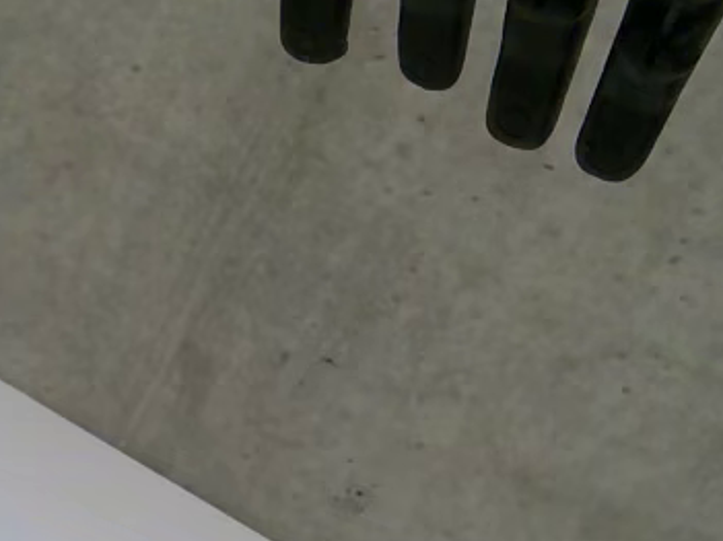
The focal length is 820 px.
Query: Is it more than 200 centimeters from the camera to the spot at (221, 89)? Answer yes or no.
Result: No
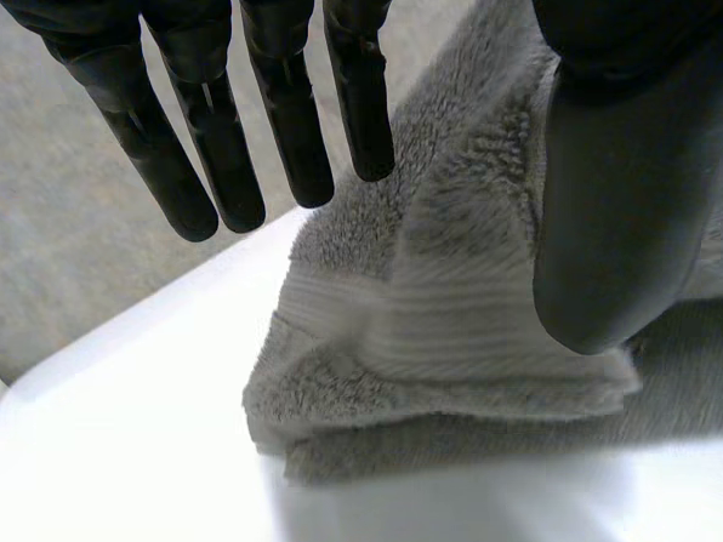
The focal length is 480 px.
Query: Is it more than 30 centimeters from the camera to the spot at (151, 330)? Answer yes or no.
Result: Yes
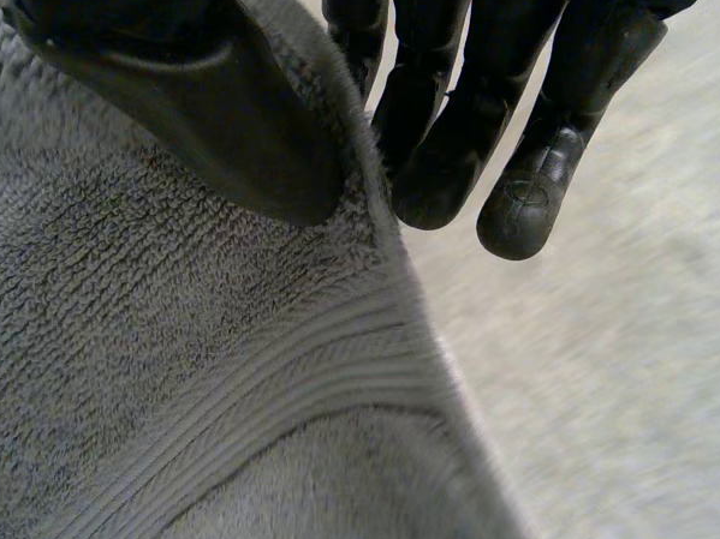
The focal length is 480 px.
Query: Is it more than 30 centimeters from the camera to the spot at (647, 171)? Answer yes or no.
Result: Yes
